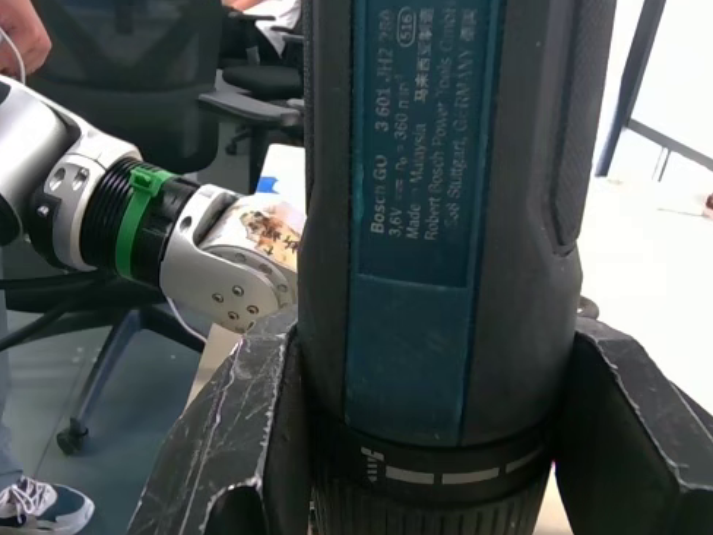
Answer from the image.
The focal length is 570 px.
Between the point at (525, 236) and the point at (34, 198), the one that lies farther from the camera is the point at (34, 198).
The point at (439, 445) is at a depth of 71 millimeters.
From the viewpoint of this photo, the point at (449, 34) is 57 millimeters away.
The camera is separated from the point at (574, 122) by 60 millimeters.
The distance between the camera and the point at (628, 398) comes out to 63 millimeters.
The range from the camera to the point at (233, 208) is 269 millimeters.
Measured in 3D, the distance from the point at (628, 398) to the point at (439, 445) is 23 millimeters.
